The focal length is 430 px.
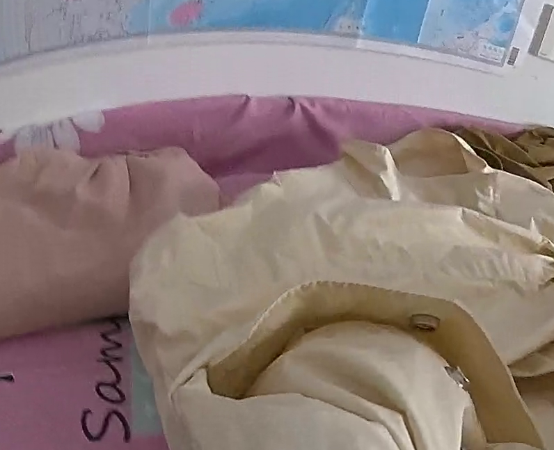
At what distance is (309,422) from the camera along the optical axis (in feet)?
0.26

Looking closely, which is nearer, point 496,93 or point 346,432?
point 346,432

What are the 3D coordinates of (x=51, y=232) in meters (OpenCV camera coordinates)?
(-0.187, -0.005, 0.318)

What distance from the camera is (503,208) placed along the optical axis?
38.8 centimetres

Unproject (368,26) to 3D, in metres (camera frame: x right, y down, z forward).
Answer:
(0.093, -0.243, 0.469)

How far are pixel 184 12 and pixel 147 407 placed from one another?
0.40 m

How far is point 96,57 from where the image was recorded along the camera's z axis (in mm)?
445

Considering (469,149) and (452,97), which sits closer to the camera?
(469,149)

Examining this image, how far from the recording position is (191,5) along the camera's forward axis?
43.1 cm

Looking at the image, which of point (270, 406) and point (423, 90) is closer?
point (270, 406)

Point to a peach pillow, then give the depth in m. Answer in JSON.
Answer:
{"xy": [44, 250], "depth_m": 0.299}

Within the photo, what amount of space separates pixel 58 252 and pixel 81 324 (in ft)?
0.20

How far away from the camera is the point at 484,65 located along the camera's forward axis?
1.645 ft

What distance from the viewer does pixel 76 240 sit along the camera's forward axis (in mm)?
319

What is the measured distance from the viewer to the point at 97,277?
29.7 centimetres

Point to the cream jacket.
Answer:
[378, 327]

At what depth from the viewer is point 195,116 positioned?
0.49 m

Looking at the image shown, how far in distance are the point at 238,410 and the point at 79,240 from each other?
0.28m

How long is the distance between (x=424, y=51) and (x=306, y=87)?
0.15 meters
